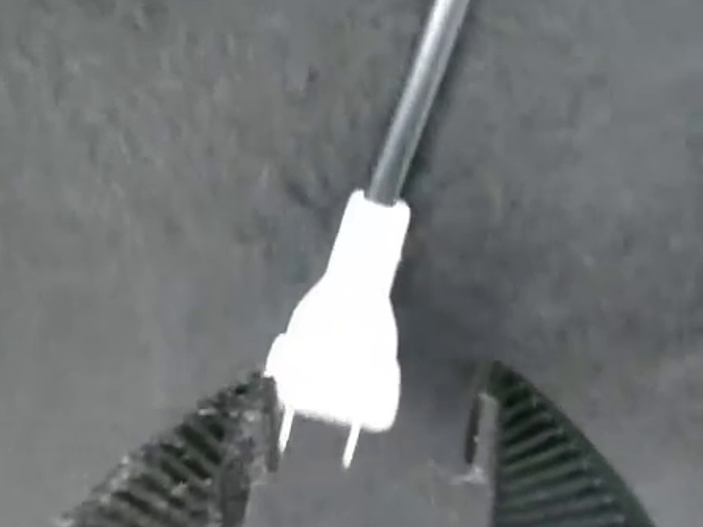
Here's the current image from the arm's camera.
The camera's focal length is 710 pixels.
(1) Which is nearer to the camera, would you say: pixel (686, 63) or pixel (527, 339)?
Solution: pixel (686, 63)
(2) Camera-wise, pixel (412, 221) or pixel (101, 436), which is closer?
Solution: pixel (412, 221)
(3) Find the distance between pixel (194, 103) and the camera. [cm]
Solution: 12.1
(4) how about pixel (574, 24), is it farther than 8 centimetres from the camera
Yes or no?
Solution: Yes.
